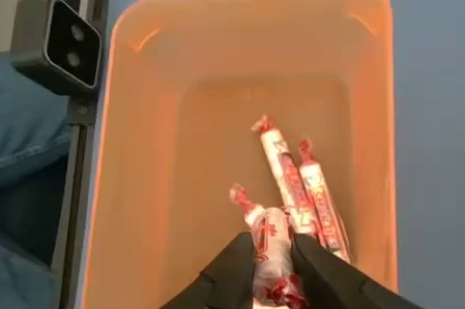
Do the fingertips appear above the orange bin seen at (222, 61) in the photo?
no
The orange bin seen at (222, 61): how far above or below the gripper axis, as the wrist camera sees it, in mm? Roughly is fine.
56 millimeters up
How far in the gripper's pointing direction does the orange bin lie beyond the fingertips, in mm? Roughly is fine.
120 millimeters
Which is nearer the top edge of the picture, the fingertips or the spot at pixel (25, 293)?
the fingertips
